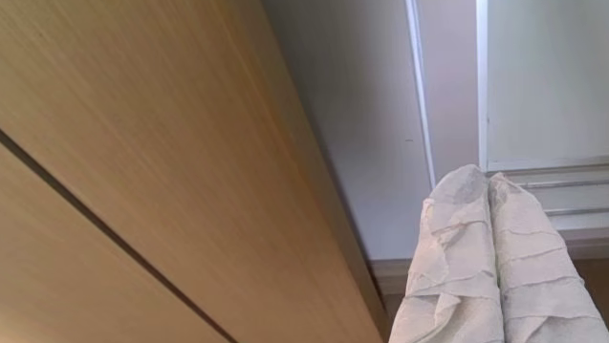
farther from viewpoint pixel x=290, y=242 vs pixel x=572, y=169:
pixel x=572, y=169
farther from viewpoint pixel x=332, y=301 vs pixel x=280, y=146:
pixel x=332, y=301
farther from viewpoint pixel x=531, y=74 vs pixel x=45, y=312:
pixel x=531, y=74
distance from camera to pixel x=197, y=228:
0.427 m
